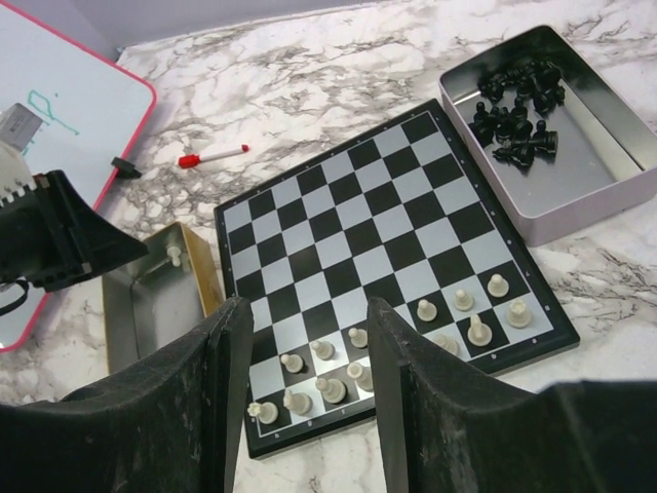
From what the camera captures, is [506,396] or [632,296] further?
[632,296]

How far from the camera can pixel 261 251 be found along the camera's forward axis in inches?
18.54

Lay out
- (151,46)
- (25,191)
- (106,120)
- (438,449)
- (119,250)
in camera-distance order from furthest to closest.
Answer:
(151,46)
(106,120)
(119,250)
(25,191)
(438,449)

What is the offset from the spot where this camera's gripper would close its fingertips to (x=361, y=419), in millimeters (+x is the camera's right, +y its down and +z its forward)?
(34, 119, 209)

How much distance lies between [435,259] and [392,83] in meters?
0.248

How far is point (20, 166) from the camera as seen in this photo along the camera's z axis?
35.8 centimetres

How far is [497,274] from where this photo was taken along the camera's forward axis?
34.5cm

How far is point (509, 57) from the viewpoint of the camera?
44.7 cm

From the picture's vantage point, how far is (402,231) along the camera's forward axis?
417 mm

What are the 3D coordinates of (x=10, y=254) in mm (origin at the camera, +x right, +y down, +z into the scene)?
(-249, 6, 343)

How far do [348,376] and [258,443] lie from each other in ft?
0.319

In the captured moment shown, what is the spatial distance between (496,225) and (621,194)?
94 millimetres

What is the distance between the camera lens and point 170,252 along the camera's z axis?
0.522 metres

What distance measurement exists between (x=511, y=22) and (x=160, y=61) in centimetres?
57.1

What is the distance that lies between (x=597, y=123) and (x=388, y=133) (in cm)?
19.6

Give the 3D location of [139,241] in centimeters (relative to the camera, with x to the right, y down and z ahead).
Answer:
(-19.6, -0.5, 45.8)

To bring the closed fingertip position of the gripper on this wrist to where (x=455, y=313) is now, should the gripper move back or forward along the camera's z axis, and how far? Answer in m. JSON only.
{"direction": "forward", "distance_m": 0.215}

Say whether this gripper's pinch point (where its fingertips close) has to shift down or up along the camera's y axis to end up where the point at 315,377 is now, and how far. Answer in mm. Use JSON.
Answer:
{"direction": "down", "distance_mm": 94}

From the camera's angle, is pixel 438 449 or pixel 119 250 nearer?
pixel 438 449

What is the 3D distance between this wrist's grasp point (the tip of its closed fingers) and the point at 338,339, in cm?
25.2

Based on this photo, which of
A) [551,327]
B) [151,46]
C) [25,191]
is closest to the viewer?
[551,327]

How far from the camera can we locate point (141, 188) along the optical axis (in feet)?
2.060

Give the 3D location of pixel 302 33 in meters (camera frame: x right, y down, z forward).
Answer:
(-0.038, -0.310, 0.646)

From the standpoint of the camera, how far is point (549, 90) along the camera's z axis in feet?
1.427

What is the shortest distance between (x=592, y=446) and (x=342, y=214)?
0.424m

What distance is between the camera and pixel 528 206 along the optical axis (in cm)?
39.6

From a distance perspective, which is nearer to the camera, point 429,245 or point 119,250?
point 429,245
